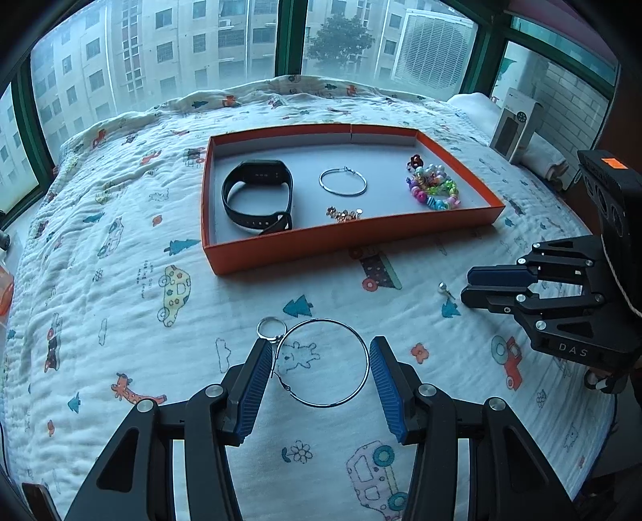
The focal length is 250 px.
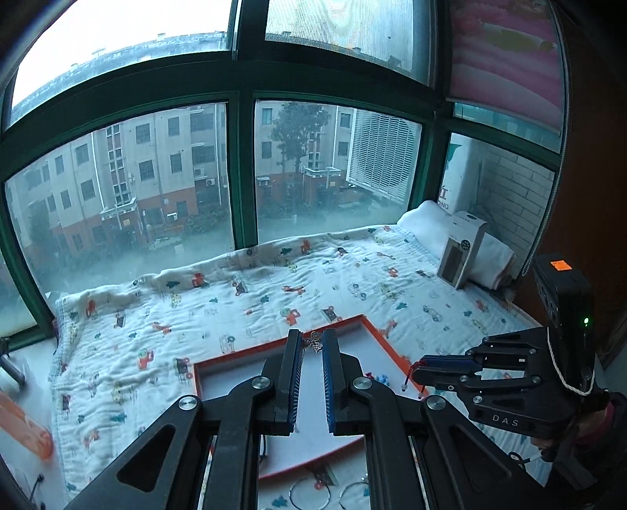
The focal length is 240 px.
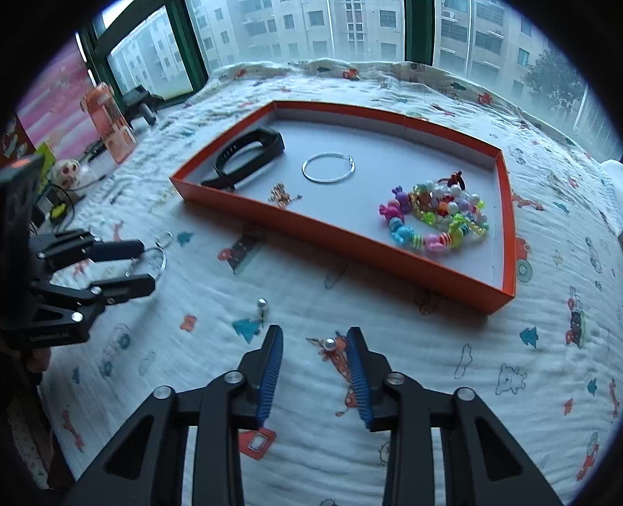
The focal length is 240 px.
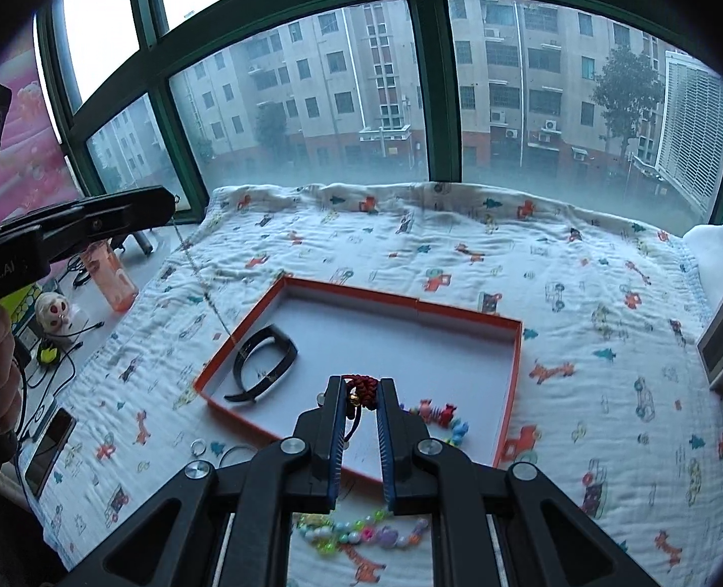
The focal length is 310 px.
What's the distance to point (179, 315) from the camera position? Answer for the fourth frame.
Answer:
~0.427 meters
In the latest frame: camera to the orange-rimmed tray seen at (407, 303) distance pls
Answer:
~0.340 meters
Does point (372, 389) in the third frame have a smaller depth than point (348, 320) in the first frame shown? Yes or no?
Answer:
Yes
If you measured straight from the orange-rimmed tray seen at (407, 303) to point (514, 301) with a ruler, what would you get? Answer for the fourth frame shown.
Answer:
~0.133 meters
